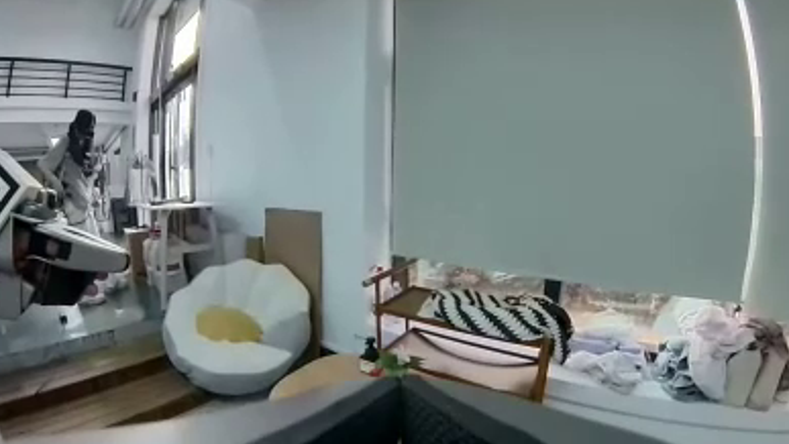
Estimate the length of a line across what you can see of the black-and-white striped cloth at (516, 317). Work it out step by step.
Real size ≈ 50.1 cm
Edges: (438, 291), (570, 335)
Size in pixels = √((570 - 438)² + (335 - 291)²) = 139 px
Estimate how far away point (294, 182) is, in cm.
191.5
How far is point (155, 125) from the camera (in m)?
4.41
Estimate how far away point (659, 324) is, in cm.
128.4
